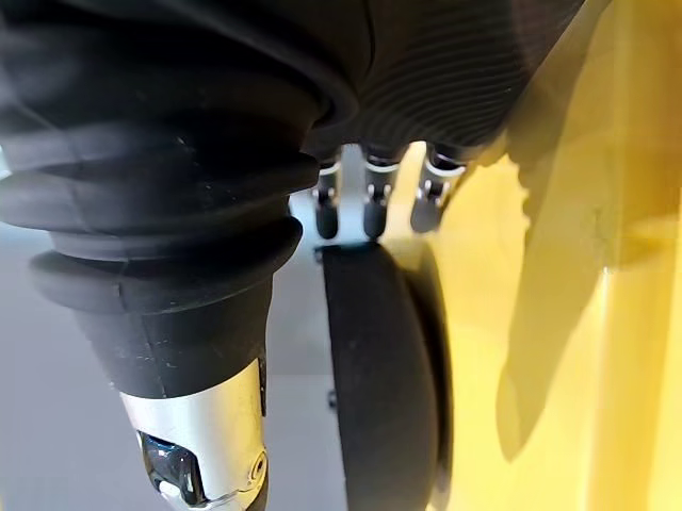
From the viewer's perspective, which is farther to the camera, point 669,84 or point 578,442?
point 578,442

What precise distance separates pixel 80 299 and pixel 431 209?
0.512 feet

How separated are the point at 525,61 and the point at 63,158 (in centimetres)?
8.9

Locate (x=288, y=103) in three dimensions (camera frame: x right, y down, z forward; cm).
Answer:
(-0.7, -2.6, 5.1)

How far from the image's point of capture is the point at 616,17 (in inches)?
3.00

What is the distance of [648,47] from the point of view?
0.07 meters

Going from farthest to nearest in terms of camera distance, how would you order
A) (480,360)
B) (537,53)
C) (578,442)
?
(480,360), (578,442), (537,53)

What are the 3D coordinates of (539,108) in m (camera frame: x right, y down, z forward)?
(0.065, -0.051, 0.102)

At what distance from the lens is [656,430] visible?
81 mm

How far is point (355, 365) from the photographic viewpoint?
0.614ft

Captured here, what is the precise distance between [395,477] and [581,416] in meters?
0.12

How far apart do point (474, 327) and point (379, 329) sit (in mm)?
57

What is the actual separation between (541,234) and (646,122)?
3.9 cm

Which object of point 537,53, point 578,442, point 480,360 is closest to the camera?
point 537,53

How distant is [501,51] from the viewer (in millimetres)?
66

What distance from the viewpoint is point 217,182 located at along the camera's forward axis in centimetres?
4.8

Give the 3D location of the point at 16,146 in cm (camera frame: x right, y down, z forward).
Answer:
(-4.1, -1.6, 4.1)

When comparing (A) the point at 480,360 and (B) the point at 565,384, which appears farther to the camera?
(A) the point at 480,360

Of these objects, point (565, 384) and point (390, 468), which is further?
point (390, 468)

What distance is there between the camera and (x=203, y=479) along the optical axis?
87 mm

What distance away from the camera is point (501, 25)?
6.0 centimetres

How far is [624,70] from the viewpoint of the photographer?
75mm

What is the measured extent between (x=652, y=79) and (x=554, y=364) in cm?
8.1
